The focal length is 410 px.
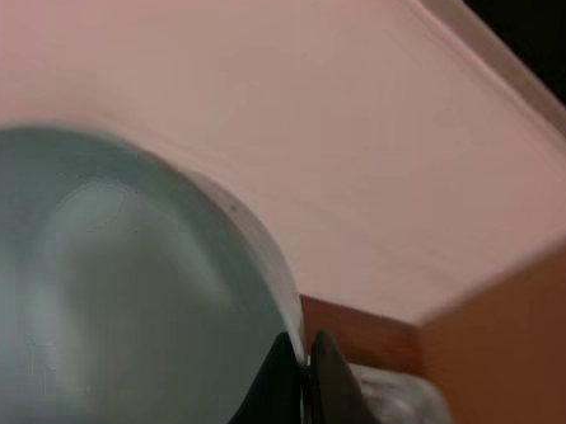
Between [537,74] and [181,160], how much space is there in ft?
1.24

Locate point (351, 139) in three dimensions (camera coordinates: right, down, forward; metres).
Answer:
(0.065, -0.068, 0.386)

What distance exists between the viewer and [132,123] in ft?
1.09

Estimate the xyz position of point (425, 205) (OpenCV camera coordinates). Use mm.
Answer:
(165, -8, 473)

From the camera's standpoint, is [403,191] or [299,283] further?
[299,283]

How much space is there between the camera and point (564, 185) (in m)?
0.48

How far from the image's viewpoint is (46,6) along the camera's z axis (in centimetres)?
26.6

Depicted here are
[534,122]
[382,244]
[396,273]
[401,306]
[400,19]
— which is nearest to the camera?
[400,19]

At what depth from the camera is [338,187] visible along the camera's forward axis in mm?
431

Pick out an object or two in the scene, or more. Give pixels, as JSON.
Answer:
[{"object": "light blue bowl", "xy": [60, 307]}]

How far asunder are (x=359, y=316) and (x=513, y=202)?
27.6cm

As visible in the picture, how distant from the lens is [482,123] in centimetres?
39.4

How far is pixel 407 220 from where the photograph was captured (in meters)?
0.49

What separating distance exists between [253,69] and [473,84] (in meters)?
0.20

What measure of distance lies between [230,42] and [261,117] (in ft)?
0.23

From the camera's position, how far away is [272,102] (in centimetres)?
34.5

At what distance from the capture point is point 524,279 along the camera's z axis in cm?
58.5

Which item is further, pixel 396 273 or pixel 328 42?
pixel 396 273
